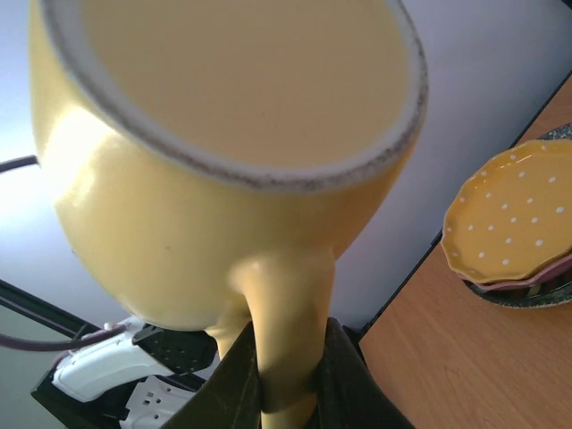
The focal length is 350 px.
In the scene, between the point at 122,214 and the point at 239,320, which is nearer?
the point at 122,214

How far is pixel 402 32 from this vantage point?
0.089 m

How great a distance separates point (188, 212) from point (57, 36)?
39 mm

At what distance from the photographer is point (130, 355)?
1.098 ft

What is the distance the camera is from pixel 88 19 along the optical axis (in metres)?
0.065

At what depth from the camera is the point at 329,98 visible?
75 mm

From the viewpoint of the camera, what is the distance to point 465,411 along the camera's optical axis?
40.2cm

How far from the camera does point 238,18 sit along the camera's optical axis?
3.03 inches

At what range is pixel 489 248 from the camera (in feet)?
1.420

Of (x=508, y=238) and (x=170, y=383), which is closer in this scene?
(x=508, y=238)

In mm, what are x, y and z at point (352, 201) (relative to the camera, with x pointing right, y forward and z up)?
(14, 74, 2)

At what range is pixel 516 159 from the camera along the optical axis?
46.0cm

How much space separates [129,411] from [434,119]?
0.662m

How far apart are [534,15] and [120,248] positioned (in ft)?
2.564

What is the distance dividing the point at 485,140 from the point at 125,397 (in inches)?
28.18

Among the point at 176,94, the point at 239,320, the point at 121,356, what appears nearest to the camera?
the point at 176,94

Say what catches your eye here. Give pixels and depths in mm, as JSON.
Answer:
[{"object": "handle", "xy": [286, 304], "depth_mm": 70}, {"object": "pink plate", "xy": [545, 273], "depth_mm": 349}, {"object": "orange-yellow plate", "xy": [514, 214], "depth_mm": 424}]

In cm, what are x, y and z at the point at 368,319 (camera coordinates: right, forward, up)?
(17.8, 75.0, -22.9)
